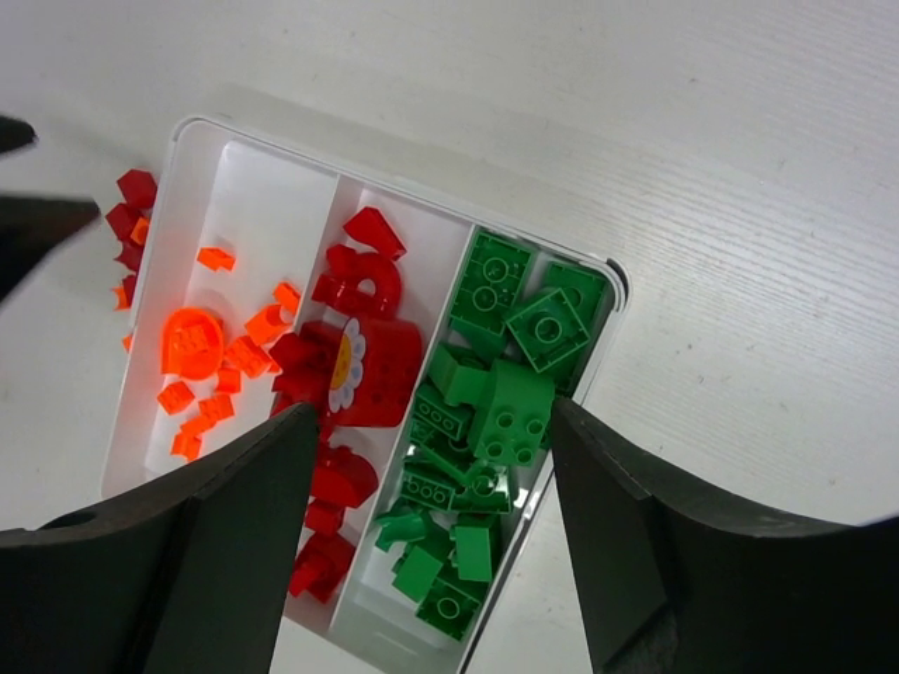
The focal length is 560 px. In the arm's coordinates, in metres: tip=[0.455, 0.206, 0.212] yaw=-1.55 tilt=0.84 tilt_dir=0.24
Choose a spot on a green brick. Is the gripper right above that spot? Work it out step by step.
Green brick: pixel (548, 329)
Going straight down, the gripper lands at: (507, 364)
Error right in the picture ≈ 0.020 m
Error up in the picture ≈ 0.017 m
Picture right, in the arm's axes = (cos(yaw), sin(yaw)) = (cos(-1.55), sin(-1.55)) = (0.021, -1.000)
Picture up, in the arm's axes = (-sin(yaw), cos(yaw)) = (1.000, 0.021)
Move = error right * picture right + error up * picture up = 0.020 * (0.021, -1.000) + 0.017 * (1.000, 0.021) = (0.017, -0.020) m
Target = tip + move = (0.455, 0.206) + (0.017, -0.020) = (0.472, 0.186) m
Length of the move = sqrt(0.017^2 + (-0.020)^2) = 0.026 m
Lined up (within 0.02 m)? 0.026 >= 0.02, so no
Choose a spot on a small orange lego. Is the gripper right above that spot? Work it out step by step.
Small orange lego: pixel (214, 259)
Going straight down, the gripper lands at: (507, 364)
Error right in the picture ≈ -0.188 m
Error up in the picture ≈ 0.062 m
Picture right, in the arm's axes = (cos(yaw), sin(yaw)) = (cos(-1.55), sin(-1.55)) = (0.021, -1.000)
Picture up, in the arm's axes = (-sin(yaw), cos(yaw)) = (1.000, 0.021)
Move = error right * picture right + error up * picture up = -0.188 * (0.021, -1.000) + 0.062 * (1.000, 0.021) = (0.058, 0.189) m
Target = tip + move = (0.455, 0.206) + (0.058, 0.189) = (0.513, 0.395) m
Length of the move = sqrt(0.058^2 + 0.189^2) = 0.198 m
Lined up (within 0.02 m)? 0.198 >= 0.02, so no
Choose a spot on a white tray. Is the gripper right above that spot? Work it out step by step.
White tray: pixel (239, 190)
Going straight down, the gripper lands at: (507, 364)
Error right in the picture ≈ -0.175 m
Error up in the picture ≈ 0.106 m
Picture right, in the arm's axes = (cos(yaw), sin(yaw)) = (cos(-1.55), sin(-1.55)) = (0.021, -1.000)
Picture up, in the arm's axes = (-sin(yaw), cos(yaw)) = (1.000, 0.021)
Move = error right * picture right + error up * picture up = -0.175 * (0.021, -1.000) + 0.106 * (1.000, 0.021) = (0.102, 0.177) m
Target = tip + move = (0.455, 0.206) + (0.102, 0.177) = (0.557, 0.383) m
Length of the move = sqrt(0.102^2 + 0.177^2) = 0.204 m
Lined up (within 0.02 m)? 0.204 >= 0.02, so no
